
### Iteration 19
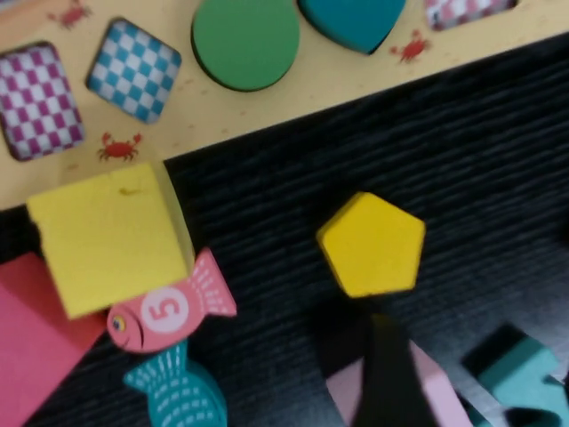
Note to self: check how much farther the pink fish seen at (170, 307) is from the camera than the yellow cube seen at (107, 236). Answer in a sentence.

The pink fish seen at (170, 307) is farther from the camera than the yellow cube seen at (107, 236) by 26 mm.


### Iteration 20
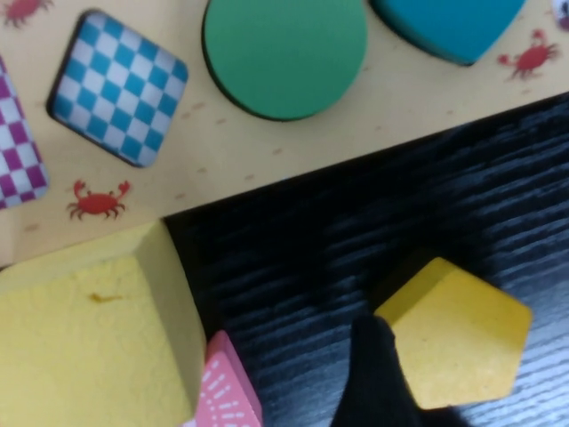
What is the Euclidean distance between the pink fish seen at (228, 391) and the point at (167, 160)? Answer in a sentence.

Measured in 3D, the distance from the pink fish seen at (228, 391) to the point at (167, 160) is 54 mm.

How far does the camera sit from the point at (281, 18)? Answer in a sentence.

Seen from the camera, the point at (281, 18) lies at a depth of 109 mm.

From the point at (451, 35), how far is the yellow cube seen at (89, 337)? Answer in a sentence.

The point at (451, 35) and the yellow cube seen at (89, 337) sit about 93 mm from each other.

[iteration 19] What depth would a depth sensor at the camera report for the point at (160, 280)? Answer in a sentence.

From the look of it, the point at (160, 280) is 150 mm from the camera.


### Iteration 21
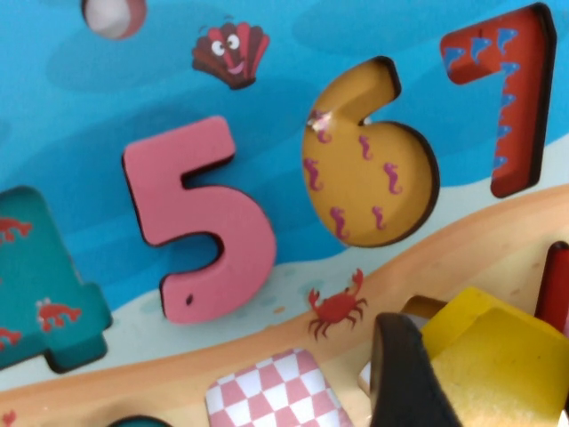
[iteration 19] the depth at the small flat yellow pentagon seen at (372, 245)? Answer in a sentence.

Seen from the camera, the small flat yellow pentagon seen at (372, 245) lies at a depth of 179 mm.

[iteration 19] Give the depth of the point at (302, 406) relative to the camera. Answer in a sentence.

From where the picture was taken, the point at (302, 406) is about 197 mm away.


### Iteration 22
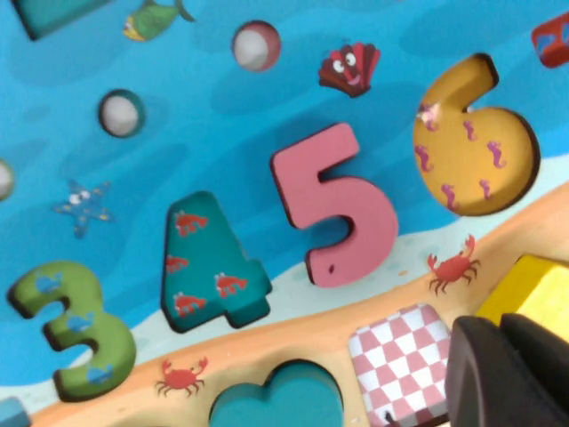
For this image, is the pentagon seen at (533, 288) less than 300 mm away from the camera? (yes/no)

yes

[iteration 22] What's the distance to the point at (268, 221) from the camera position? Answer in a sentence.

The image puts the point at (268, 221) at a depth of 143 mm.

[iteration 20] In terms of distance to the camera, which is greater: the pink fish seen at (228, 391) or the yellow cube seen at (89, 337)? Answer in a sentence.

Comparing the pink fish seen at (228, 391) with the yellow cube seen at (89, 337), the object at greater depth is the pink fish.

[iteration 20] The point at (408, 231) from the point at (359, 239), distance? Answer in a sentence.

The vector from the point at (408, 231) to the point at (359, 239) has a length of 12 mm.

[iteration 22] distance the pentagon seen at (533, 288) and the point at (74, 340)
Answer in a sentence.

The distance of the pentagon seen at (533, 288) from the point at (74, 340) is about 120 mm.

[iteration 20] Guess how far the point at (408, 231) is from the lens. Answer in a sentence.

The distance between the camera and the point at (408, 231) comes out to 134 mm.

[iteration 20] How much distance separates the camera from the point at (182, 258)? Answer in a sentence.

Looking through the camera, the point at (182, 258) is about 130 mm away.

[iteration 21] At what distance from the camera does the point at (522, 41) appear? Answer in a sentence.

The range from the camera to the point at (522, 41) is 126 mm.

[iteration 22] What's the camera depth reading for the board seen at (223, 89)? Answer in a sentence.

The image puts the board seen at (223, 89) at a depth of 138 mm.

